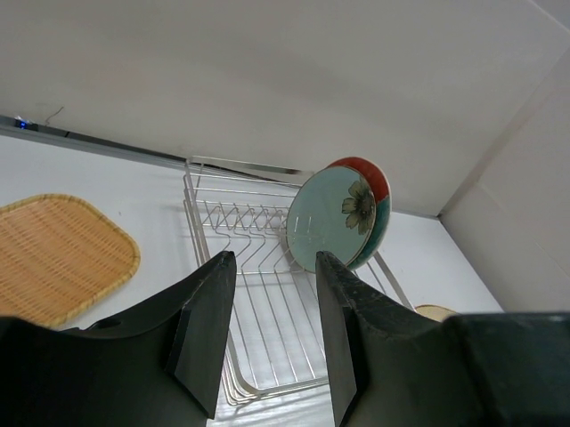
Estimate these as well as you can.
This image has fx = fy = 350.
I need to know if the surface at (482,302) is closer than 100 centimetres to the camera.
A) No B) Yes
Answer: B
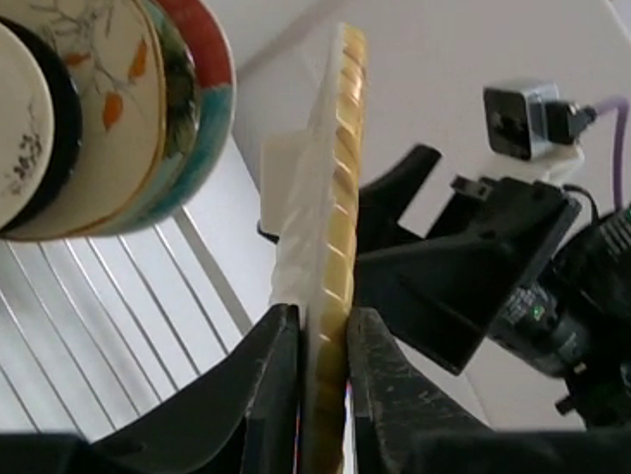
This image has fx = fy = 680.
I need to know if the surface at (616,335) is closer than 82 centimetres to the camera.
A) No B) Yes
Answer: B
